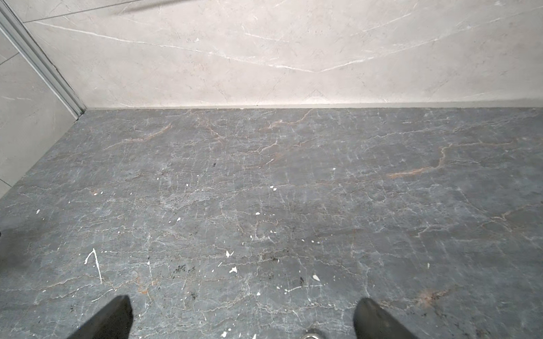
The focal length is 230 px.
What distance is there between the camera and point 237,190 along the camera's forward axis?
40.3 cm

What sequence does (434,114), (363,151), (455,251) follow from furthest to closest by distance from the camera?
(434,114) > (363,151) > (455,251)

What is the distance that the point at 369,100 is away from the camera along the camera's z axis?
20.84 inches

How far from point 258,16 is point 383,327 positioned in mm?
492

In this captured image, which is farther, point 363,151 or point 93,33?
point 93,33

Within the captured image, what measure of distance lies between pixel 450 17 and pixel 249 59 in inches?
13.54

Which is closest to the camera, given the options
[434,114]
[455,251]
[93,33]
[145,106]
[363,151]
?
[455,251]

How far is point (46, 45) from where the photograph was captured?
0.564 metres

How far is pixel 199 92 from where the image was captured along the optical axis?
0.583m

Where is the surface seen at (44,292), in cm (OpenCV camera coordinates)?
(-36.0, 18.4, 31.6)

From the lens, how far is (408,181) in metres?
0.381

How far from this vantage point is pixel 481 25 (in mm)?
413

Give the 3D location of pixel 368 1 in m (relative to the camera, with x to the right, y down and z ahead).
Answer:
(0.156, -0.257, 0.407)

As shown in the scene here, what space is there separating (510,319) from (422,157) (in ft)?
0.706

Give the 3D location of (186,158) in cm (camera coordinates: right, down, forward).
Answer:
(-18.2, -2.1, 46.7)

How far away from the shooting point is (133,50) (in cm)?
53.3

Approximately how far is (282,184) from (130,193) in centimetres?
30.0

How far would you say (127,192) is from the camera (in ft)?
1.399

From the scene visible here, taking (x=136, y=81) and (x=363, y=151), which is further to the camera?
(x=136, y=81)

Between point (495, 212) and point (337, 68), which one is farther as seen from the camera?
point (337, 68)

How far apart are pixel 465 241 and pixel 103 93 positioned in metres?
0.871

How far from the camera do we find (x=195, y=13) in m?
0.456

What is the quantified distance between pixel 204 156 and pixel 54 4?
19.36 inches
